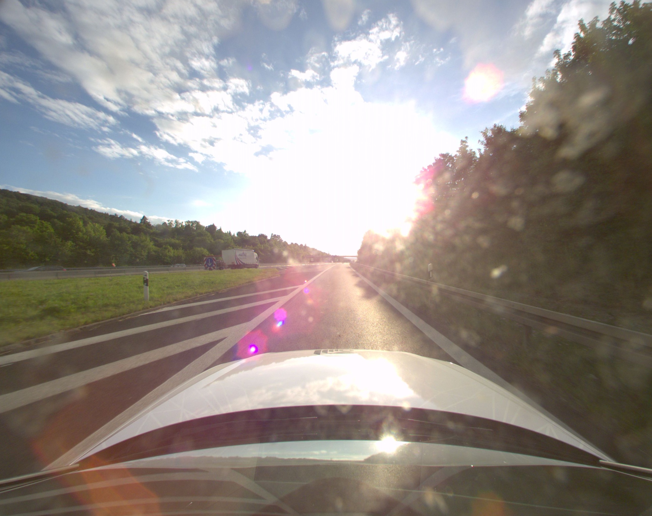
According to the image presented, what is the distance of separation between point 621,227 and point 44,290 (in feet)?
62.2

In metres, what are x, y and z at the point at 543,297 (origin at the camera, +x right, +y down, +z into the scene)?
(6.13, 1.17, 7.02)

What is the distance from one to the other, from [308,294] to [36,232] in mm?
94226

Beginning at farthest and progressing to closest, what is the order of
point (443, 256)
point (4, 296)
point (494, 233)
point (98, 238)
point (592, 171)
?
1. point (98, 238)
2. point (443, 256)
3. point (494, 233)
4. point (4, 296)
5. point (592, 171)

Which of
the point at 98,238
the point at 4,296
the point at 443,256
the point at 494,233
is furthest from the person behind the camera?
the point at 98,238

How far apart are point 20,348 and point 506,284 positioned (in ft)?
41.0

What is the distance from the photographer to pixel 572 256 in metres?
7.42

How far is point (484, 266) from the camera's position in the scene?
35.9ft

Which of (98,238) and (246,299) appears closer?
(246,299)

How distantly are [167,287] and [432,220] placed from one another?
50.1 feet

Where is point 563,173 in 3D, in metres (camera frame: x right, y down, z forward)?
(7.52, -2.62, 7.87)

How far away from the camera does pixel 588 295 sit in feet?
19.7

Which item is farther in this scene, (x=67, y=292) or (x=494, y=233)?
(x=494, y=233)

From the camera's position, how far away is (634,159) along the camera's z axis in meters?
6.15

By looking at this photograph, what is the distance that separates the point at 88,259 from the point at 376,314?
7782 centimetres

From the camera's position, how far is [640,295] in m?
5.16

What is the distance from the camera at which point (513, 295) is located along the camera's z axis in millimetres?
7681

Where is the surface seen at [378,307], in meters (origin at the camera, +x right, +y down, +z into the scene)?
(1.49, 1.54, 7.49)

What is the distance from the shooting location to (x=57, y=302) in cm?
700

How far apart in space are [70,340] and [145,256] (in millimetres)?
82357

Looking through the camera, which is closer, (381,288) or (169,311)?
(169,311)

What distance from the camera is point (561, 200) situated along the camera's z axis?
8.31m

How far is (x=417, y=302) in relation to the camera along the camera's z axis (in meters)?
7.96
